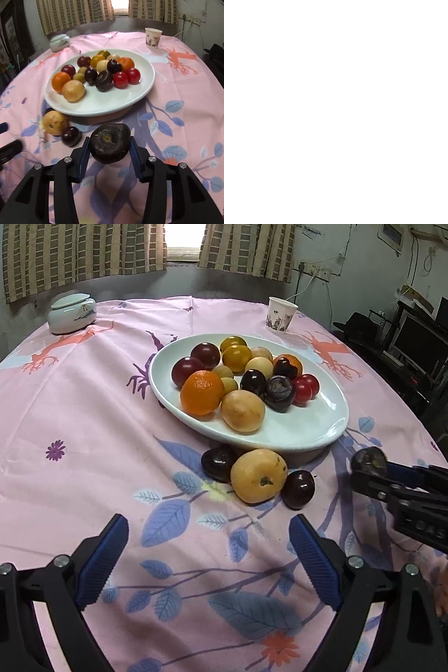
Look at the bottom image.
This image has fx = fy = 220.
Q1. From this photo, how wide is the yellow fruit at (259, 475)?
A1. 5 centimeters.

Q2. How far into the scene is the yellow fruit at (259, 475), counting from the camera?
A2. 16 centimeters.

